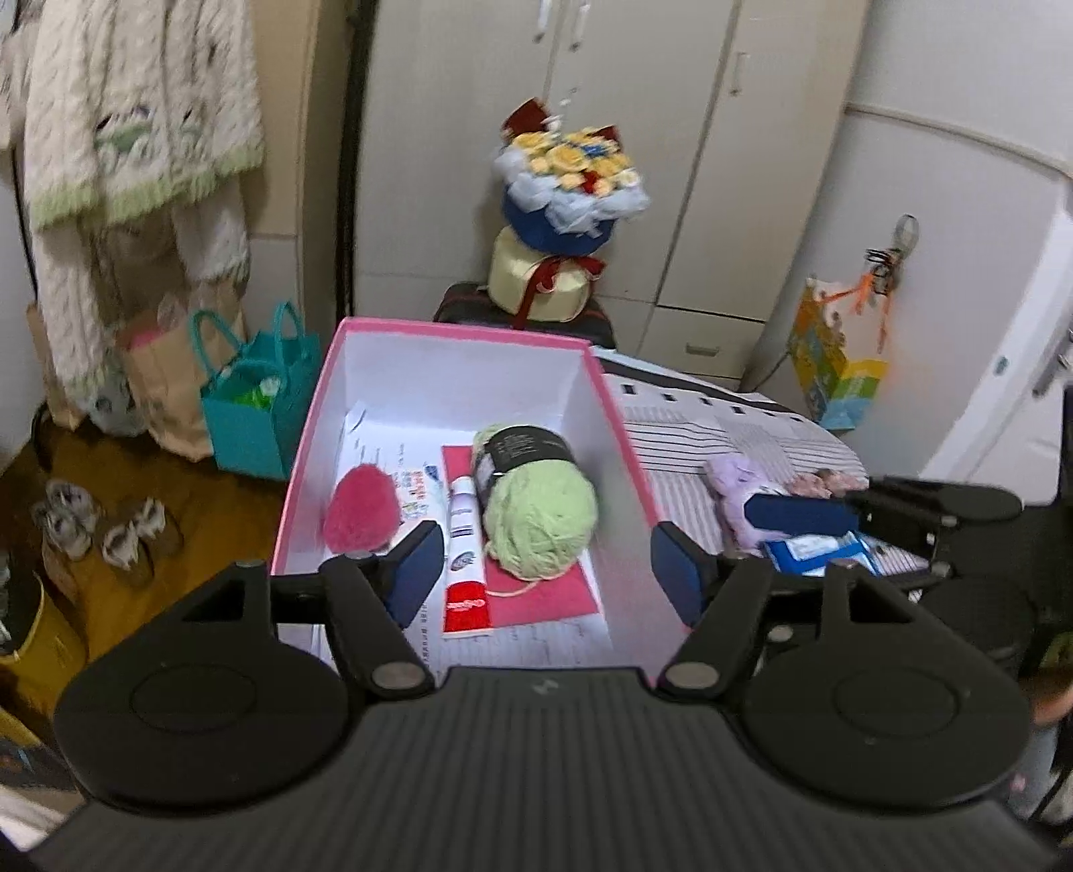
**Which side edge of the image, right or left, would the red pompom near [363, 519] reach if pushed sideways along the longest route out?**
Right

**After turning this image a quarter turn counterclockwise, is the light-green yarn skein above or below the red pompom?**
Above

